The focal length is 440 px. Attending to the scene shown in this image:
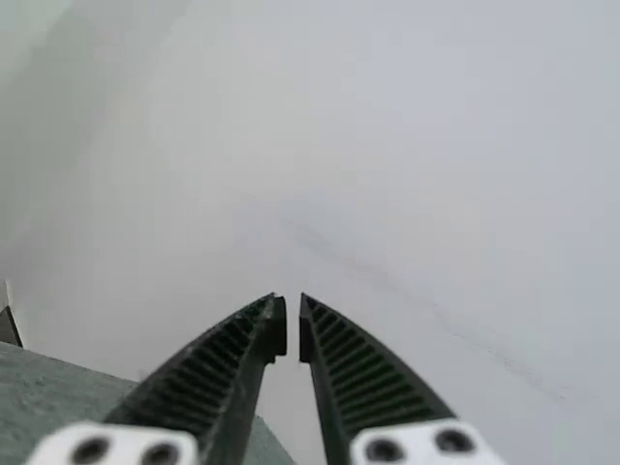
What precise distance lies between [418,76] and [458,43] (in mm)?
33

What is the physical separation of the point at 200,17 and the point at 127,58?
3.35 inches

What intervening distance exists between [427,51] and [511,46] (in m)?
0.05

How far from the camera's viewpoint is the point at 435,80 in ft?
1.00

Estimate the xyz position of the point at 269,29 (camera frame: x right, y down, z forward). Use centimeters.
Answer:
(-2.9, -16.1, 36.2)

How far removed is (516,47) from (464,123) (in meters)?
0.06

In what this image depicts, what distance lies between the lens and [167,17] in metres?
0.41

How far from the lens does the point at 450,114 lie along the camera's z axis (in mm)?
296

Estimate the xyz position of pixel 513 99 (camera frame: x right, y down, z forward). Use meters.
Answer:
(0.133, -0.081, 0.281)

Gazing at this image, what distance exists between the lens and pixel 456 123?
0.29 metres

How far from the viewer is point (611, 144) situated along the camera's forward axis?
0.25 meters

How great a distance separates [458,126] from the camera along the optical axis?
0.29 meters

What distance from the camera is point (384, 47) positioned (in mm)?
322

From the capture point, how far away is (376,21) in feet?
1.07

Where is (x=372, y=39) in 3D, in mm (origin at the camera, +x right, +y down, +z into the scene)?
(50, -138, 326)

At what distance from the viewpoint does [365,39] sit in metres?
0.33
